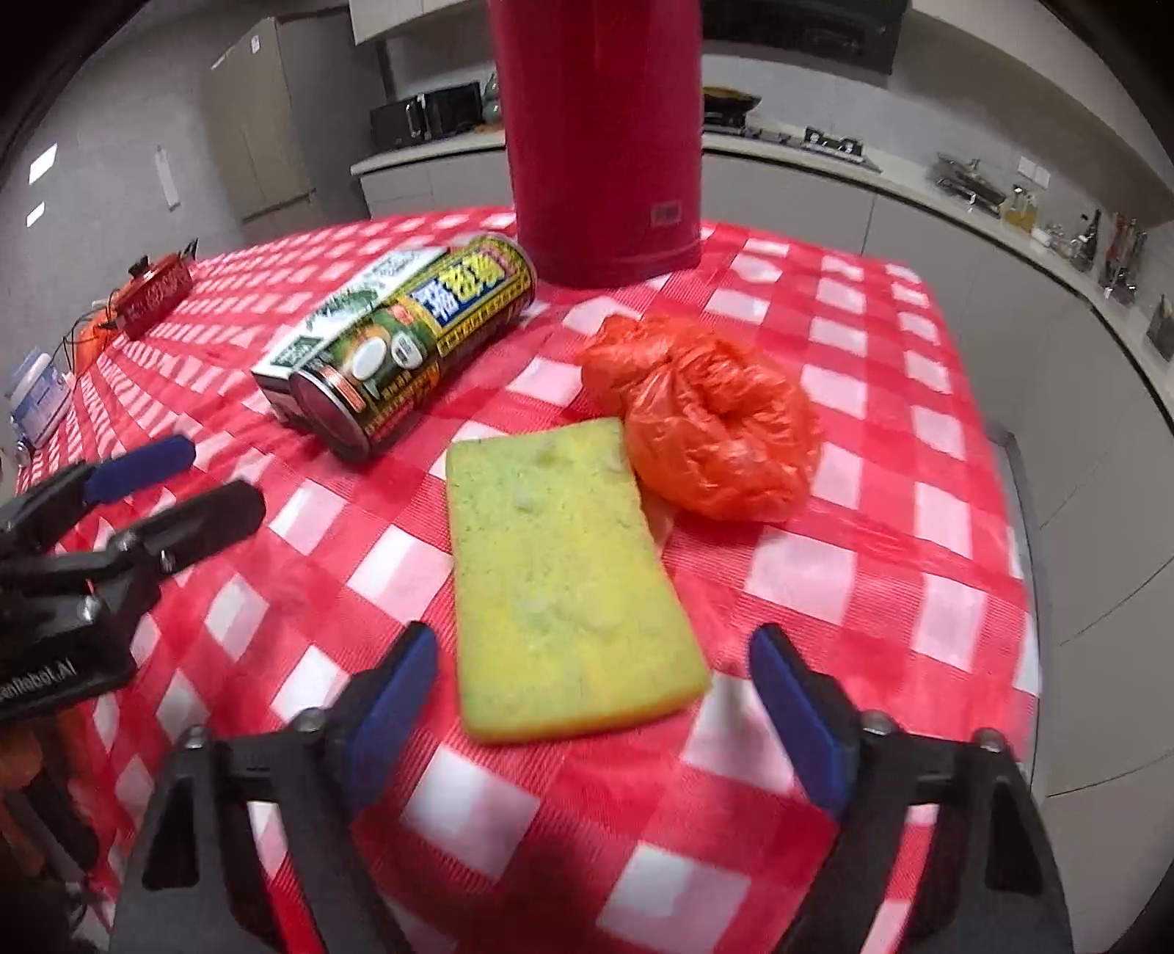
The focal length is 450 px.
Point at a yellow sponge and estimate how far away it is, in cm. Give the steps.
Pixel: (564, 588)
Edge pixels: (454, 597), (662, 565)
Apparent size = √((662 − 454)² + (597 − 565)²) = 210 px
True size ≈ 5.9 cm
Depth = focal length × true size ÷ apparent size = 450 × 5.9 ÷ 210 = 12.6 cm
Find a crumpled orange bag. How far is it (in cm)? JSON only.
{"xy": [711, 426], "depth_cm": 12.7}
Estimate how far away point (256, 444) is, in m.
0.198
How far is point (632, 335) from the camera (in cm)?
15.7
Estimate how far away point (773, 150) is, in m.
0.926
